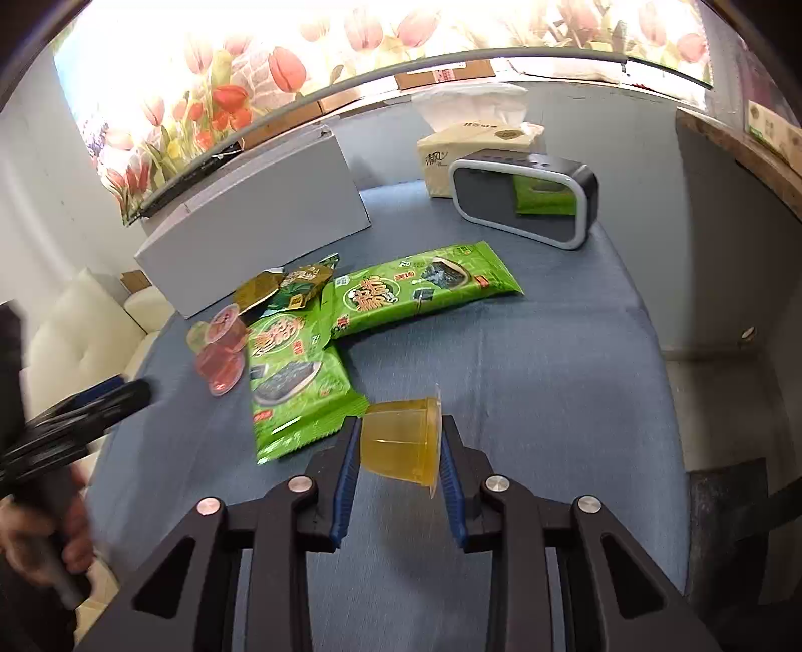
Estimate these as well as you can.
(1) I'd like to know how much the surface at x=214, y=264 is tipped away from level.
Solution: 89°
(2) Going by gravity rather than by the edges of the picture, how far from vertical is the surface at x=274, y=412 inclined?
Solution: 85°
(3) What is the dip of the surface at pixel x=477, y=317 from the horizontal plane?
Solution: 0°
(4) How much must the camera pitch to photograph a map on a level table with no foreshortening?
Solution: 46°
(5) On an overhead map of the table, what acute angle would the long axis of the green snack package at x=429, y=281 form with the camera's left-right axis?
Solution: 11°
